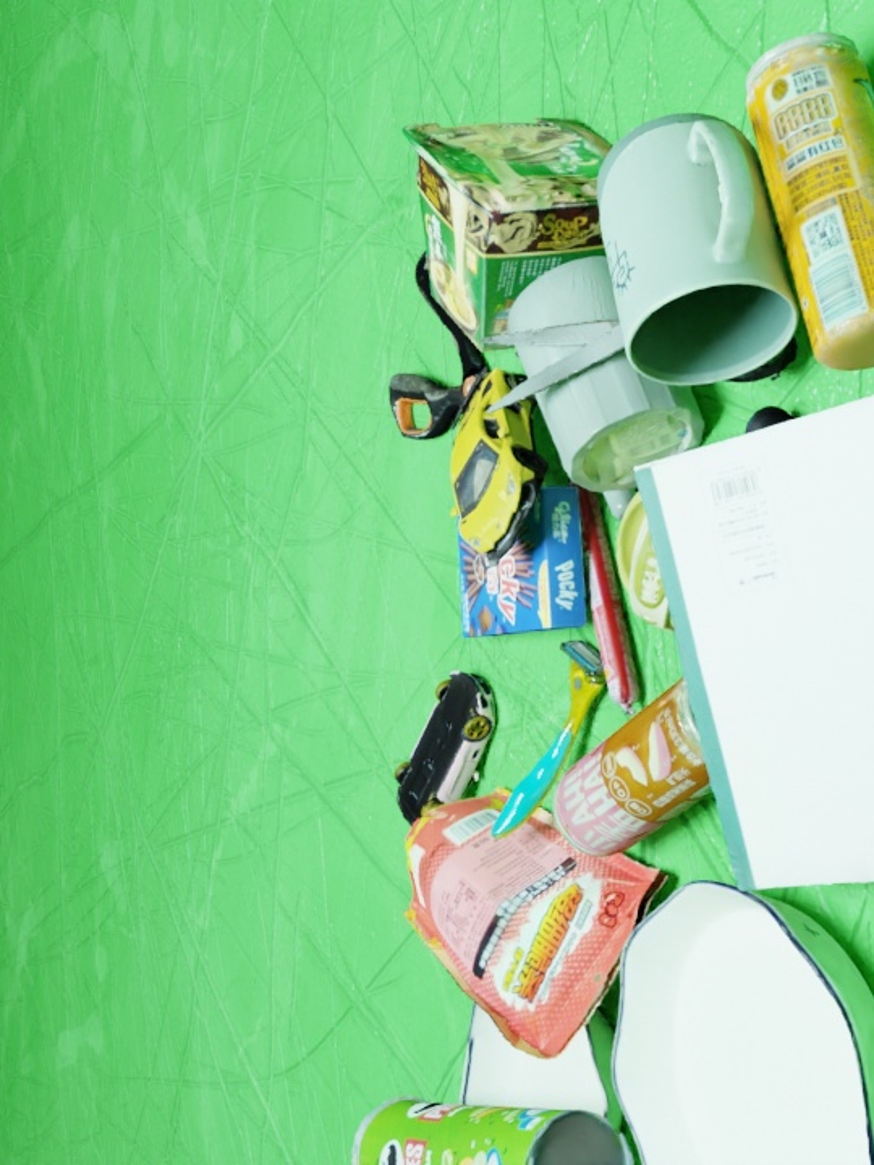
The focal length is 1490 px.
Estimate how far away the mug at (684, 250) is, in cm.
69.5
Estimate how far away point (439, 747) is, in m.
1.020
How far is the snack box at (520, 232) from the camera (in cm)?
87.9
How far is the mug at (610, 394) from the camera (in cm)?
83.5
